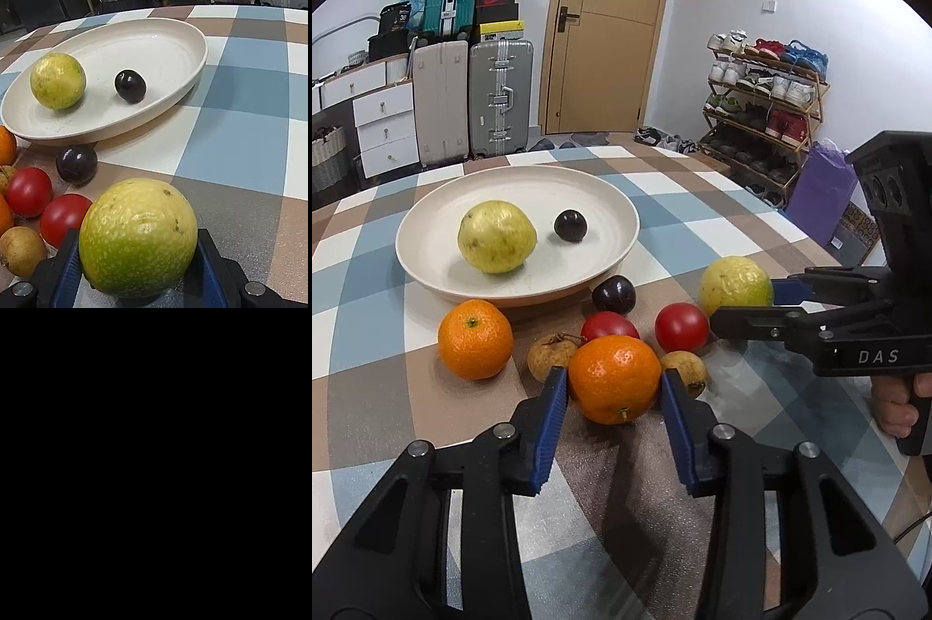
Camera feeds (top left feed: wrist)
> Does the yellow-green guava near (x=137, y=238) measure wider than 0.07 meters across?
no
> How far away from the viewer does the yellow-green guava near (x=137, y=238) sit?
0.092 meters
